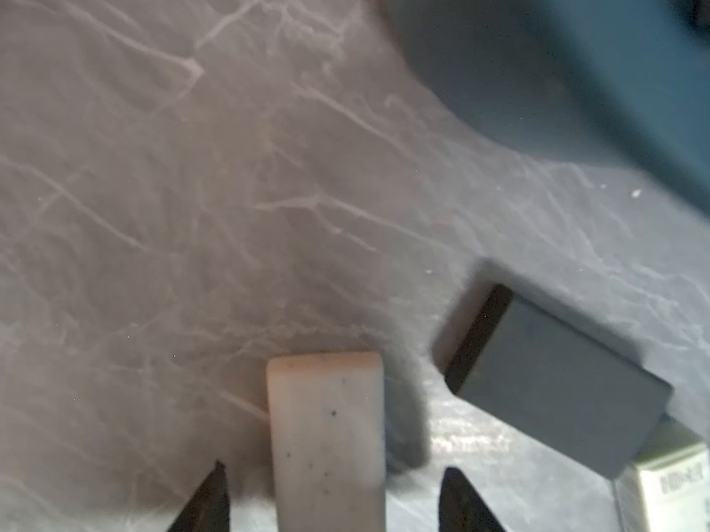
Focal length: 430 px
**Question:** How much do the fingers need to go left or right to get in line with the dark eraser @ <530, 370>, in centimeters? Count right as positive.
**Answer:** 4.1

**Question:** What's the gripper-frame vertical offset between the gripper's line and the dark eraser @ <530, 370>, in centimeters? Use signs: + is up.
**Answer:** 2.5

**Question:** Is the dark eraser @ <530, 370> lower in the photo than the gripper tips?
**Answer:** no

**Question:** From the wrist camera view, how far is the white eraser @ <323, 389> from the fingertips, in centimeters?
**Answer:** 2.5

